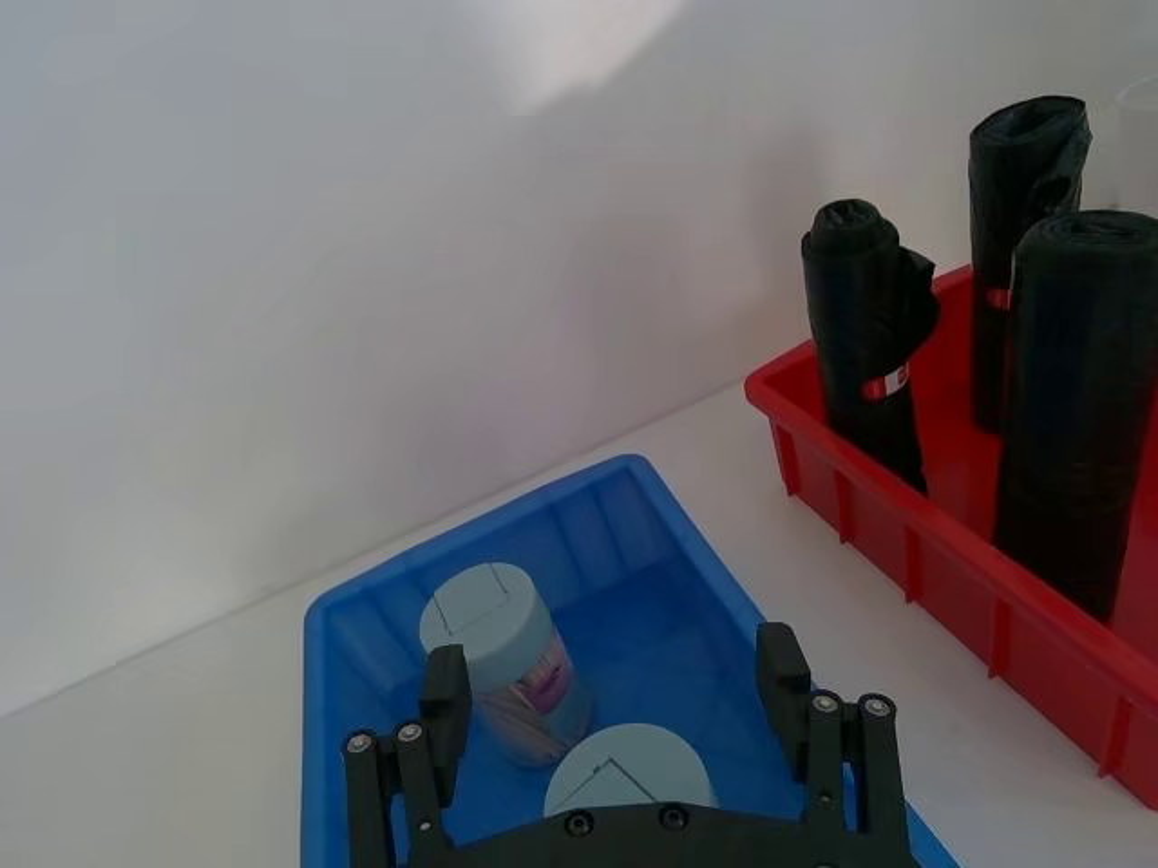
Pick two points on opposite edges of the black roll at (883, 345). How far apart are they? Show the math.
Real size ≈ 4.0 cm
Edge pixels: (818, 353), (920, 342)
Size in pixels = √((920 - 818)² + (353 - 342)²) = 103 px
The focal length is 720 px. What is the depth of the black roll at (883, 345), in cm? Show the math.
Distance from the camera = focal length × real size / size in pixels = 720 × 4.0 / 103 = 28.0 cm
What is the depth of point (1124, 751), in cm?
22.6
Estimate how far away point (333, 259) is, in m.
0.37
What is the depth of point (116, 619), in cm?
42.2
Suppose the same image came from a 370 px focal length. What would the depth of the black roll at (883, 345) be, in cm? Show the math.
Distance from the camera = focal length × real size / size in pixels = 370 × 4.0 / 103 = 14.4 cm
